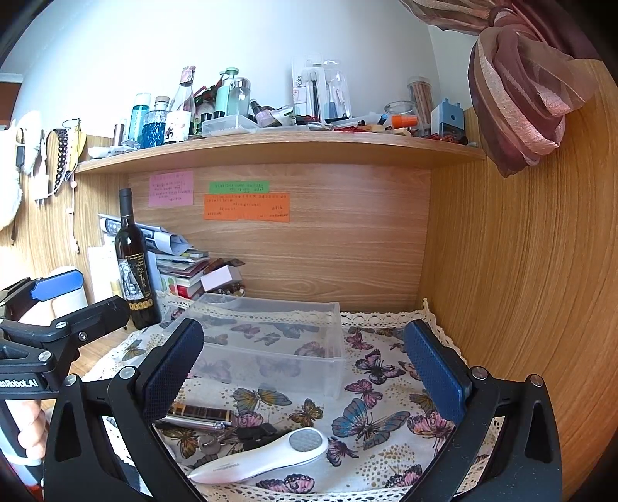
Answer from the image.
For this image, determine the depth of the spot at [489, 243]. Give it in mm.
approximately 258 mm

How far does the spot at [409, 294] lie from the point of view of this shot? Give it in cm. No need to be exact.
approximately 53 cm

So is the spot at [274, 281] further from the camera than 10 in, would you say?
yes

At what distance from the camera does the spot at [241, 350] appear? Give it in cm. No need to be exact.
approximately 27 cm

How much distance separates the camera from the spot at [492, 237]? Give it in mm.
approximately 251 mm

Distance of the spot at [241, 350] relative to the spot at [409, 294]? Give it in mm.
approximately 420 mm

